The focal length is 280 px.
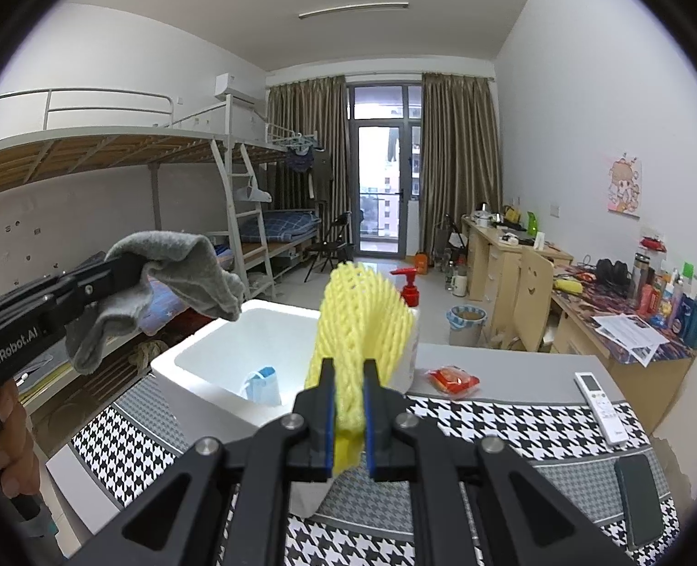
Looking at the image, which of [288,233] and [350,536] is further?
[288,233]

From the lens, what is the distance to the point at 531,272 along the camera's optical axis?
3.378ft

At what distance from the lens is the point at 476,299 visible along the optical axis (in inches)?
99.23

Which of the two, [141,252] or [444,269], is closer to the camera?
[141,252]

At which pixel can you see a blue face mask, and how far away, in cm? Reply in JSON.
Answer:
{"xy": [262, 386], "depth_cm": 28.9}

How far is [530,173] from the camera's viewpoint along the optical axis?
2191mm

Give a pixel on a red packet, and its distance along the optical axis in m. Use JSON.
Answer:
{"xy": [453, 379], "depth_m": 0.409}

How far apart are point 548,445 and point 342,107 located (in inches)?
162.59

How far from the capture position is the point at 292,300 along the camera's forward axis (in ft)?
8.676

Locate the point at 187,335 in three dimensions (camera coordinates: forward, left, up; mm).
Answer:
(1721, 1133, -361)

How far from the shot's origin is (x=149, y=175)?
2010mm

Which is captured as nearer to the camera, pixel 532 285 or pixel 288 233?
pixel 532 285

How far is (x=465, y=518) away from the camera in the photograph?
3.9 cm

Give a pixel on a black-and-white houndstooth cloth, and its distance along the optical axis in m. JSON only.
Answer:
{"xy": [507, 417], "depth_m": 0.340}

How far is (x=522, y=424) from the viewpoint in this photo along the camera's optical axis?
0.322 m

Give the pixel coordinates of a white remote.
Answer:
[601,406]

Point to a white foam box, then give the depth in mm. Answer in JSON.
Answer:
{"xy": [201, 349], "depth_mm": 269}

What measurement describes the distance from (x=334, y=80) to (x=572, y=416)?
14.233 ft

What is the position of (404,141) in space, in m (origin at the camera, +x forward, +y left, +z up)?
(3.515, -0.771, 1.990)

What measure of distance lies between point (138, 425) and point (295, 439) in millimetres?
429

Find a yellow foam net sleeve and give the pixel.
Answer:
(361, 330)

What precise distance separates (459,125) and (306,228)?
8.104 feet

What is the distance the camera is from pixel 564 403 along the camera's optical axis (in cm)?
34.2
